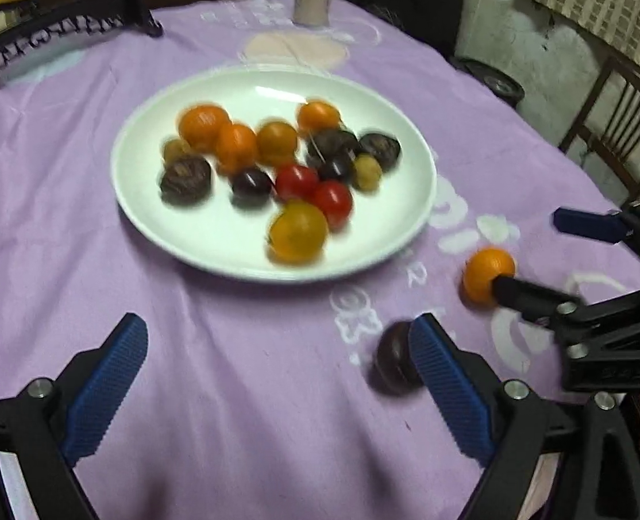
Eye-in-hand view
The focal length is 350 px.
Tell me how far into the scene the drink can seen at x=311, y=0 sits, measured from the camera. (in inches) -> 18.6 inches
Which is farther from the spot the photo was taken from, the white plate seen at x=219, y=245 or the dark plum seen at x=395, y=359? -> The white plate
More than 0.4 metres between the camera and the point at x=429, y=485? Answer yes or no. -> No
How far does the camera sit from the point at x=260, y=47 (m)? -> 0.432 metres
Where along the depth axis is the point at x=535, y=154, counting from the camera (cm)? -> 35.8 centimetres
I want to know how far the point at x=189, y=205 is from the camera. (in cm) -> 23.9 centimetres
